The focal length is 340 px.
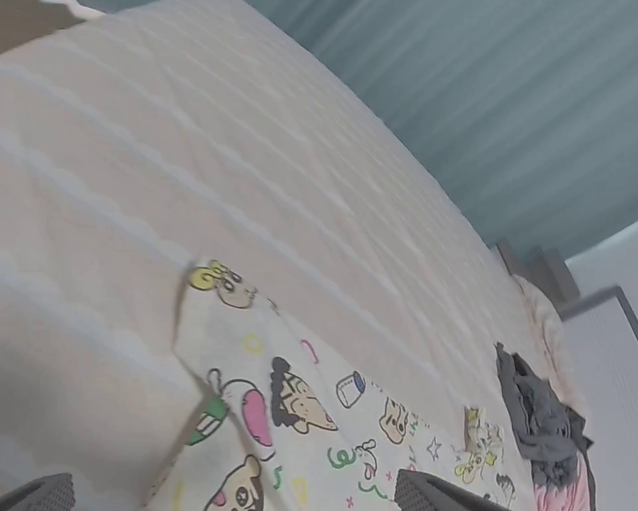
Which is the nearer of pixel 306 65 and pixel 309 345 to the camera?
pixel 309 345

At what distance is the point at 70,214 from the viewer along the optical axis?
172 millimetres

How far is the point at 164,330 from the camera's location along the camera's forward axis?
17.9 cm

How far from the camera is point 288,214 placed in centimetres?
34.6

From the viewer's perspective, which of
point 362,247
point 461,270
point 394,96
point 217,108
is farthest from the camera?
point 394,96

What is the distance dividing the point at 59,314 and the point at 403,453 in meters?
0.295

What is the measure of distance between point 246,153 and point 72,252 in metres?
0.232

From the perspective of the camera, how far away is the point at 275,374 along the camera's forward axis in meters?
0.207

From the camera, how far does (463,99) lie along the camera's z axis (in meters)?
1.310

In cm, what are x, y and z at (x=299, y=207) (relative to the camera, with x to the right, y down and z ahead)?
(-2.0, -5.1, 37.1)

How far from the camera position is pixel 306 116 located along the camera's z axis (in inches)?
22.12

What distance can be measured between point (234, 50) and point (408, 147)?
41.81 inches

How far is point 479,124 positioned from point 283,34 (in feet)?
2.922

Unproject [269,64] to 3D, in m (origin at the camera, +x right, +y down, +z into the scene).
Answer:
(-0.076, -0.358, 0.608)

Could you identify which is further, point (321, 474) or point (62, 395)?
point (321, 474)

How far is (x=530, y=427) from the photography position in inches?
22.21

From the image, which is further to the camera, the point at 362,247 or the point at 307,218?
the point at 362,247

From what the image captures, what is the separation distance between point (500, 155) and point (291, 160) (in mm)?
1367

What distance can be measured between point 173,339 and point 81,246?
7.8cm

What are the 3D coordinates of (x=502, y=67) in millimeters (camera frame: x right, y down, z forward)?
(717, -712, 1213)

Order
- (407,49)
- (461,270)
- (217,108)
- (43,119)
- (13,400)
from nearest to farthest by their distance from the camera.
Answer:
(13,400), (43,119), (217,108), (461,270), (407,49)

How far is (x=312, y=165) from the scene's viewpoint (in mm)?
456

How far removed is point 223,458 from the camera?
15.1 cm
